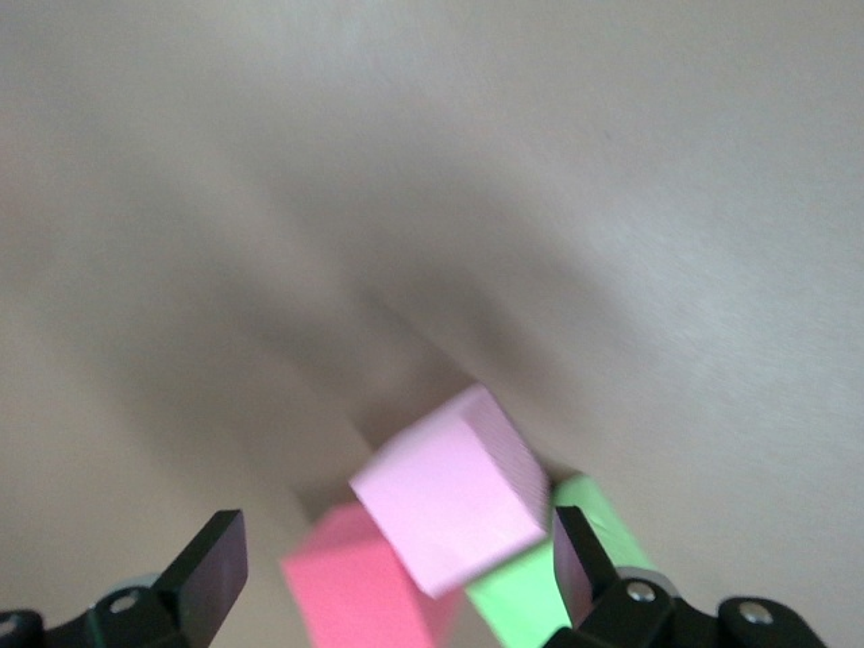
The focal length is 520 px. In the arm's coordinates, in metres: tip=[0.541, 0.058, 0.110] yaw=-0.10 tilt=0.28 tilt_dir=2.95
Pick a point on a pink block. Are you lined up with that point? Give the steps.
Pink block: at (454, 492)
Where the gripper would land: (442, 461)
Gap right in the image ≈ 0.004 m
Gap up in the image ≈ -0.013 m
Image right, in the arm's axes = (cos(yaw), sin(yaw)) = (cos(-0.10), sin(-0.10)) = (0.995, -0.100)
Image up, in the arm's axes = (-sin(yaw), cos(yaw)) = (0.100, 0.995)
Move = gap right · image right + gap up · image up = 0.004 · (0.995, -0.100) + (-0.013) · (0.100, 0.995) = (0.003, -0.013) m
Target = tip + move = (0.541, 0.058) + (0.003, -0.013) = (0.544, 0.045) m
Length of the move = √(0.003² + (-0.013)²) = 0.013 m
Lined up (within 0.02 m)? 0.013 < 0.02, so yes
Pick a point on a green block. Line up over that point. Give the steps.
Green block: at (517, 600)
Where the gripper would land: (442, 461)
Gap right in the image ≈ 0.029 m
Gap up in the image ≈ -0.058 m
Image right, in the arm's axes = (cos(yaw), sin(yaw)) = (cos(-0.10), sin(-0.10)) = (0.995, -0.100)
Image up, in the arm's axes = (-sin(yaw), cos(yaw)) = (0.100, 0.995)
Move = gap right · image right + gap up · image up = 0.029 · (0.995, -0.100) + (-0.058) · (0.100, 0.995) = (0.023, -0.061) m
Target = tip + move = (0.541, 0.058) + (0.023, -0.061) = (0.564, -0.003) m
Length of the move = √(0.023² + (-0.061)²) = 0.065 m
Lined up already (within 0.02 m)? 0.065 ≥ 0.02, so no
